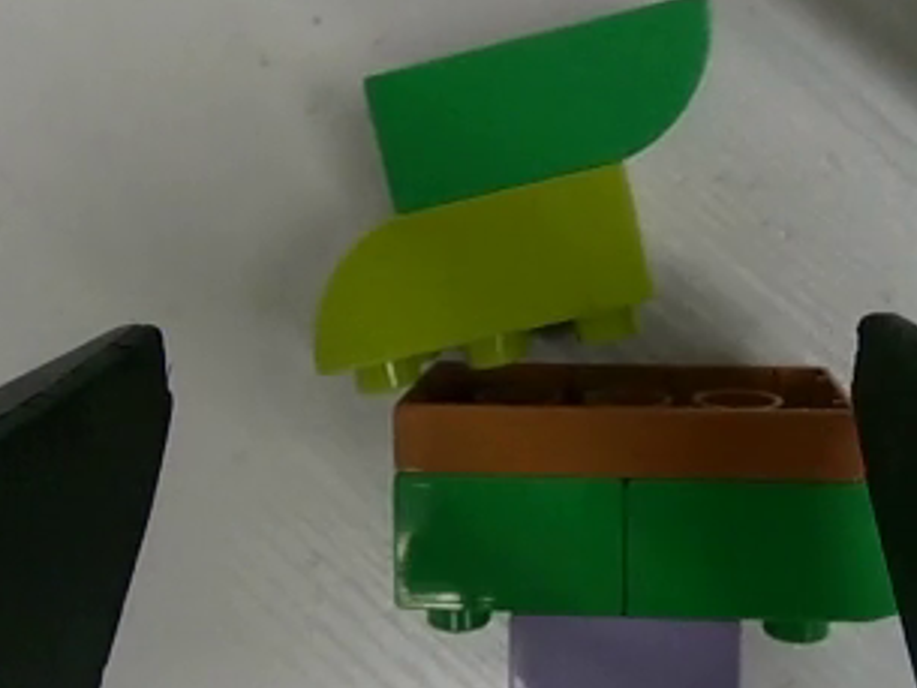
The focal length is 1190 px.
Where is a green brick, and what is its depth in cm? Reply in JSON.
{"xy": [714, 545], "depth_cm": 15.8}
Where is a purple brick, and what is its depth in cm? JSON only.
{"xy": [647, 686], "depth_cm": 16.0}
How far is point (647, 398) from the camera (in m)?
0.172
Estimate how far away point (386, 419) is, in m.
0.192
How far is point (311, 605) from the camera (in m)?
0.195
